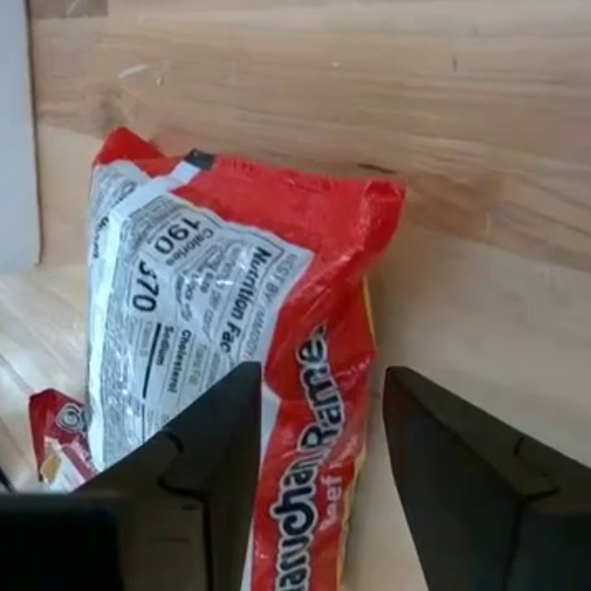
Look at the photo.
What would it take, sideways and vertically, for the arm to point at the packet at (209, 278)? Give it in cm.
Translate 2.5 cm to the left and 1.8 cm up.
